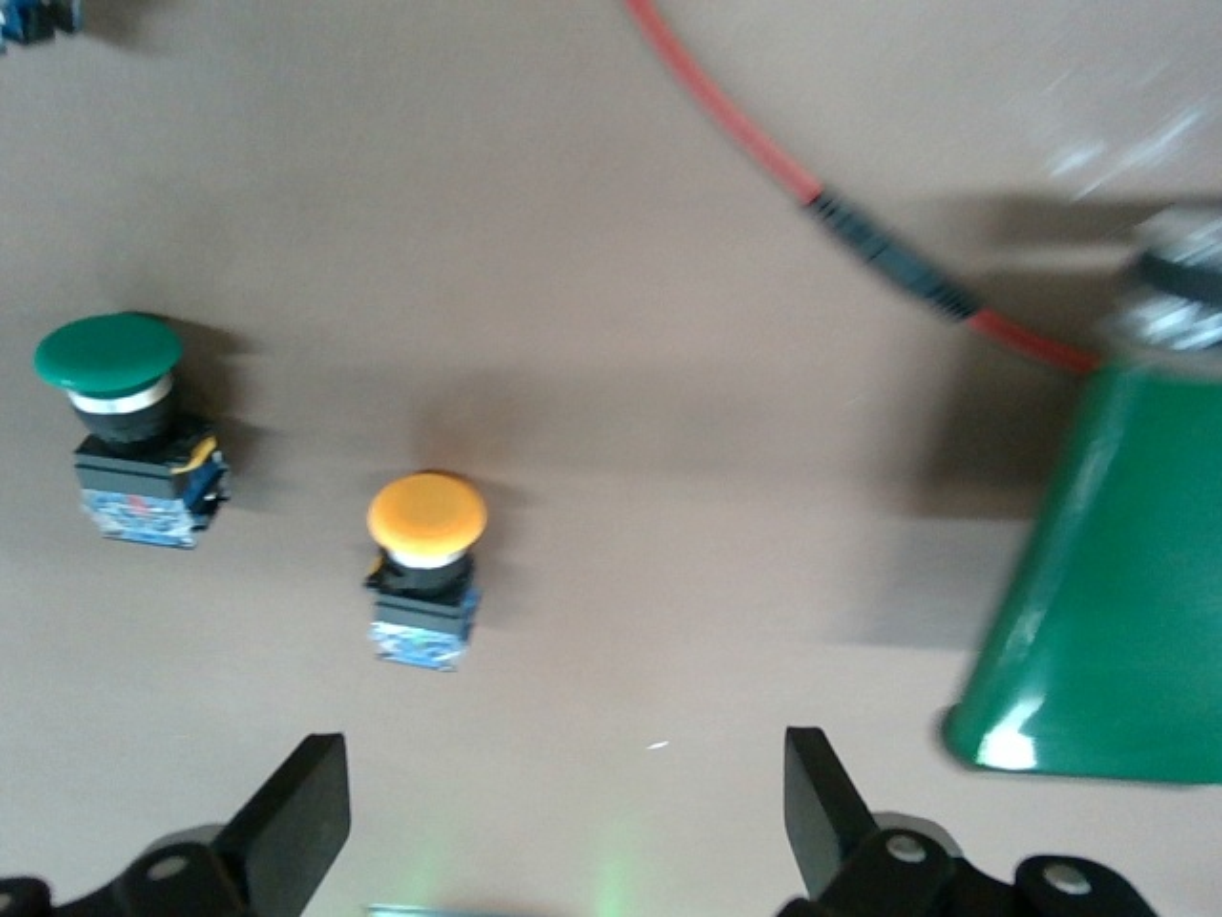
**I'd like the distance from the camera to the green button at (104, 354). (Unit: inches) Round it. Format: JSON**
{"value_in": 9}

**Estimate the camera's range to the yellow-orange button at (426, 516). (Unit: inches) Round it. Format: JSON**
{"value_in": 10}

